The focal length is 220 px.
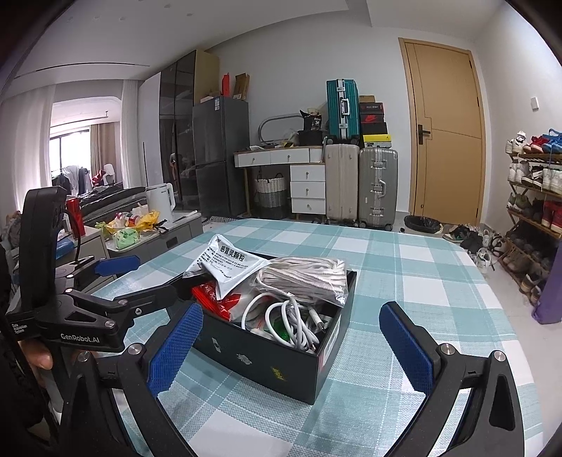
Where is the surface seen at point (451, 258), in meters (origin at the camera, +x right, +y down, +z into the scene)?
(0.351, 0.032, 0.376)

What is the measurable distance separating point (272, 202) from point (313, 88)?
1376mm

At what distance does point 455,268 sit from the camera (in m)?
0.34

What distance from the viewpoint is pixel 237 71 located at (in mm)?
2103

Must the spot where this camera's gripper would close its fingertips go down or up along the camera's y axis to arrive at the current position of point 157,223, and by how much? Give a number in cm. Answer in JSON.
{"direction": "up", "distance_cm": 13.4}

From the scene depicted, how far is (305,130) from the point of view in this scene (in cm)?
182.6

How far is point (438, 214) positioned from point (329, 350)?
8.084ft

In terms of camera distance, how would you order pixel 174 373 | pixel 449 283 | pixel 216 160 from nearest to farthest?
pixel 174 373
pixel 449 283
pixel 216 160

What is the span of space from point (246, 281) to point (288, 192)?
2098 millimetres

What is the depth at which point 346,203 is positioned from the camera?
1.89 metres

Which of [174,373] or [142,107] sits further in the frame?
[142,107]

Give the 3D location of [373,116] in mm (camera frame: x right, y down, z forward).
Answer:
(746, -1159, 1623)

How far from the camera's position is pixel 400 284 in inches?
12.17

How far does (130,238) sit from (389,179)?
72.60 inches

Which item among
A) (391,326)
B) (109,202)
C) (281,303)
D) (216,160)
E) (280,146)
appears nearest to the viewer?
(391,326)

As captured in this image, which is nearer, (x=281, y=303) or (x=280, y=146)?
(x=281, y=303)

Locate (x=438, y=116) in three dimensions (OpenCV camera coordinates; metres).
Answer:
(1.539, -1.332, 1.575)

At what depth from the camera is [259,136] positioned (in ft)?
7.57

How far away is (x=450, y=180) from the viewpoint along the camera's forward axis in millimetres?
1782

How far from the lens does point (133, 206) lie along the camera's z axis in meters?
1.49

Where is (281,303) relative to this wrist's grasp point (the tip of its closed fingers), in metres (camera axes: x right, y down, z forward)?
(-0.009, 0.012, 0.042)

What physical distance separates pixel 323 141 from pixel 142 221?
162.5cm

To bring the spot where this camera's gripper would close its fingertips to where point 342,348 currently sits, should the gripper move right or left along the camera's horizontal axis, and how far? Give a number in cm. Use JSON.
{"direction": "right", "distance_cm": 5.3}

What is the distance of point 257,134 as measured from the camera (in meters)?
2.34

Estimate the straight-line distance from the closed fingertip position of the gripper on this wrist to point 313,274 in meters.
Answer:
0.06

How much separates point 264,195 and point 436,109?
2104 millimetres
